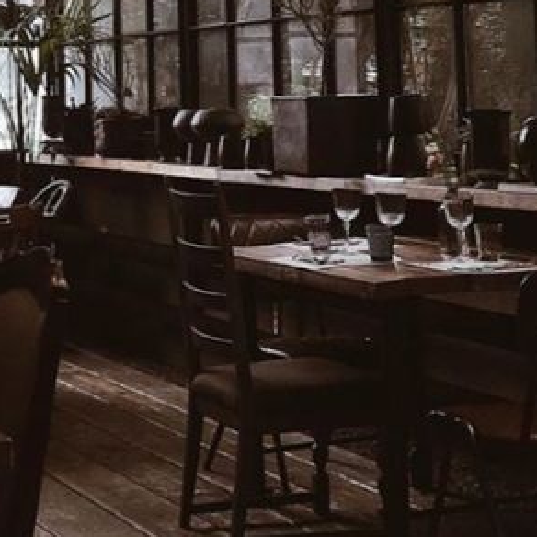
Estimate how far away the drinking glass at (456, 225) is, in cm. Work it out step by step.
Endpoints: (456, 186), (456, 256)
Physical size ≈ 21.5 cm
Size in the image = 256 − 186 = 70 px
Focal length ≈ 1440 px
Depth = focal length × physical size / size in the image = 1440 × 21.5 / 70 = 442.3 cm
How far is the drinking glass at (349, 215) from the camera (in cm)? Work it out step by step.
Endpoints: (346, 186), (346, 245)
Physical size ≈ 19.5 cm
Size in the image = 245 − 186 = 59 px
Depth = focal length × physical size / size in the image = 1440 × 19.5 / 59 = 475.9 cm
